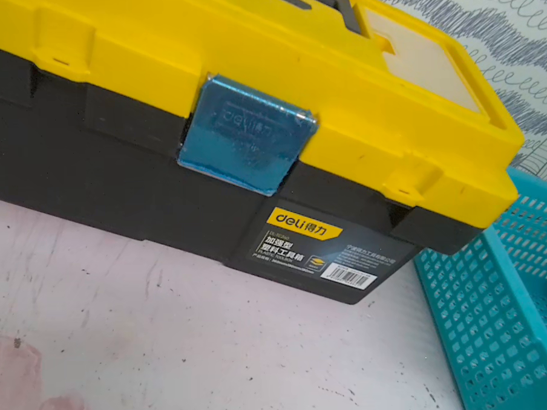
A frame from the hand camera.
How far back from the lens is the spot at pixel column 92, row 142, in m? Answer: ~0.244 meters.
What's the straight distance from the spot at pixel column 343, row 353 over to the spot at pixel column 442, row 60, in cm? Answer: ~21.9 centimeters.
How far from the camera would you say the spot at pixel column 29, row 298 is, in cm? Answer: ~24.9 centimeters.
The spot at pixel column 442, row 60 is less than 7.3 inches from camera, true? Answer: No.
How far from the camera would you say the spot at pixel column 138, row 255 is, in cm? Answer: ~31.1 centimeters.
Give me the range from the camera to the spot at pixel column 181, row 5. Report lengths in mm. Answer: ~201 millimeters.
